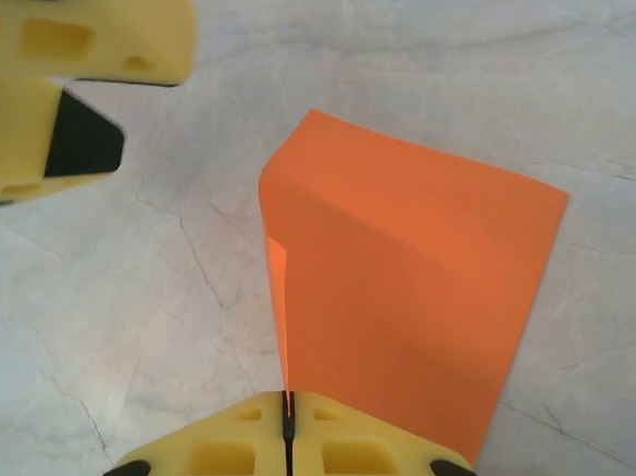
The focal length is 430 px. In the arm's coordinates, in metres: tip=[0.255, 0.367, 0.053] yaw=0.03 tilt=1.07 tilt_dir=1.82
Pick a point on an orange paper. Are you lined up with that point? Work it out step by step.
Orange paper: at (408, 249)
Spot straight below the gripper: (344, 444)
Gap right in the image ≈ 0.029 m
Gap up in the image ≈ 0.058 m
Image right, in the arm's axes = (cos(yaw), sin(yaw)) = (cos(0.03), sin(0.03)) = (1.000, 0.030)
Image up, in the arm's axes = (-sin(yaw), cos(yaw)) = (-0.030, 1.000)
Move = gap right × image right + gap up × image up = 0.029 × (1.000, 0.030) + 0.058 × (-0.030, 1.000) = (0.027, 0.059) m
New position = tip + move = (0.255, 0.367) + (0.027, 0.059) = (0.282, 0.426) m
Distance to move = √(0.027² + 0.059²) = 0.065 m
Lined up (within 0.02 m)? 0.065 ≥ 0.02, so no
